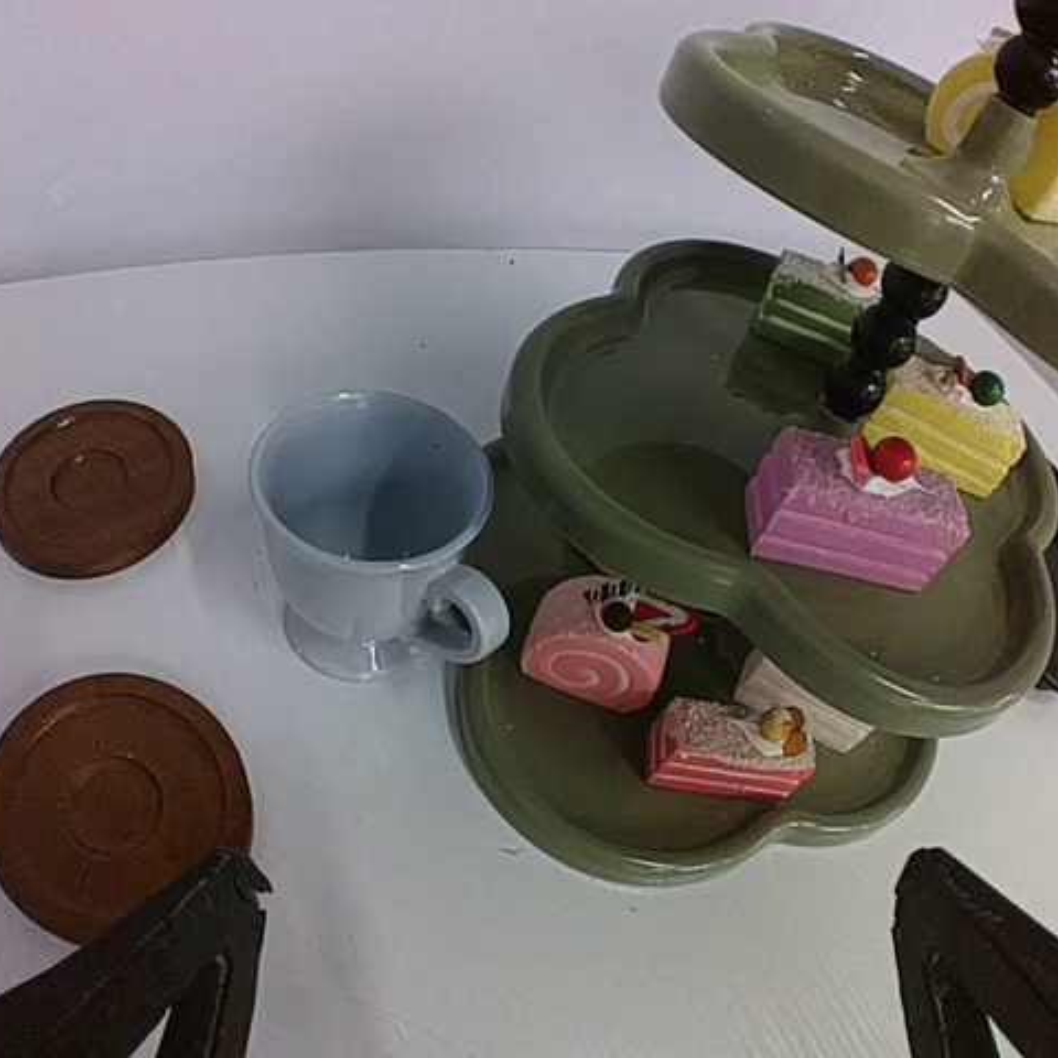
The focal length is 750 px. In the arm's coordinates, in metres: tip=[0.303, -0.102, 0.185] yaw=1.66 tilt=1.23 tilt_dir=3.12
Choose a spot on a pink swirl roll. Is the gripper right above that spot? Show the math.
Pink swirl roll: pixel (591, 662)
Going straight down, the gripper lands at: (432, 1014)
Error right in the image ≈ 0.050 m
Error up in the image ≈ 0.145 m
Image right, in the arm's axes = (cos(yaw), sin(yaw)) = (cos(1.66), sin(1.66)) = (-0.089, 0.996)
Image up, in the arm's axes = (-sin(yaw), cos(yaw)) = (-0.996, -0.089)
Move = error right * image right + error up * image up = 0.050 * (-0.089, 0.996) + 0.145 * (-0.996, -0.089) = (-0.149, 0.037) m
Goal = tip + move = (0.303, -0.102) + (-0.149, 0.037) = (0.154, -0.065) m
Distance to move = sqrt((-0.149)^2 + 0.037^2) = 0.154 m
Lined up (within 0.02 m)? 0.154 >= 0.02, so no
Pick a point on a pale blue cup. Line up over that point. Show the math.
Pale blue cup: pixel (371, 486)
Going straight down, the gripper lands at: (432, 1014)
Error right in the image ≈ -0.053 m
Error up in the image ≈ 0.191 m
Image right, in the arm's axes = (cos(yaw), sin(yaw)) = (cos(1.66), sin(1.66)) = (-0.089, 0.996)
Image up, in the arm's axes = (-sin(yaw), cos(yaw)) = (-0.996, -0.089)
Move = error right * image right + error up * image up = -0.053 * (-0.089, 0.996) + 0.191 * (-0.996, -0.089) = (-0.186, -0.070) m
Goal = tip + move = (0.303, -0.102) + (-0.186, -0.070) = (0.117, -0.172) m
Distance to move = sqrt((-0.186)^2 + (-0.070)^2) = 0.199 m
Already lined up (within 0.02 m)? 0.199 >= 0.02, so no
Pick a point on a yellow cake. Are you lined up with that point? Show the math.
Yellow cake: pixel (968, 441)
Going straight down, the gripper lands at: (432, 1014)
Error right in the image ≈ 0.164 m
Error up in the image ≈ 0.178 m
Image right, in the arm's axes = (cos(yaw), sin(yaw)) = (cos(1.66), sin(1.66)) = (-0.089, 0.996)
Image up, in the arm's axes = (-sin(yaw), cos(yaw)) = (-0.996, -0.089)
Move = error right * image right + error up * image up = 0.164 * (-0.089, 0.996) + 0.178 * (-0.996, -0.089) = (-0.192, 0.148) m
Goal = tip + move = (0.303, -0.102) + (-0.192, 0.148) = (0.111, 0.046) m
Distance to move = sqrt((-0.192)^2 + 0.148^2) = 0.242 m
Lined up (within 0.02 m)? 0.242 >= 0.02, so no
